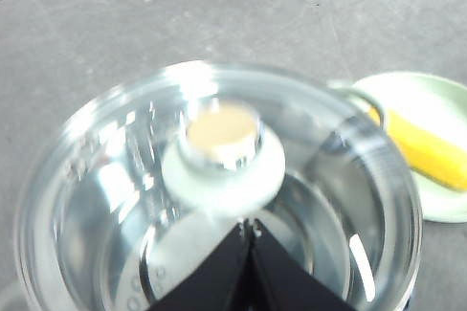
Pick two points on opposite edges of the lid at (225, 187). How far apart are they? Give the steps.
True size ≈ 24.3 cm
Edges: (24, 190), (413, 186)
Size in pixels = √((413 − 24)² + (190 − 186)²) = 389 px
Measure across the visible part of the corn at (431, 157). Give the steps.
True size ≈ 4.0 cm
Edges: (423, 173), (442, 138)
Size in pixels = √((442 − 423)² + (173 − 138)²) = 40 px
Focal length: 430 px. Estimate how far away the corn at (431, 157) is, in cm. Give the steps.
Distance = focal length × true size / size in pixels = 430 × 4.0 / 40 = 43.0 cm
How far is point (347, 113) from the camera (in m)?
0.32
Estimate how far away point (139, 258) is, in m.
0.30
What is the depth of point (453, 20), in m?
0.62
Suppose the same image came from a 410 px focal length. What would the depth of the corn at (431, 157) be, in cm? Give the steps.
Distance = focal length × true size / size in pixels = 410 × 4.0 / 40 = 41.0 cm
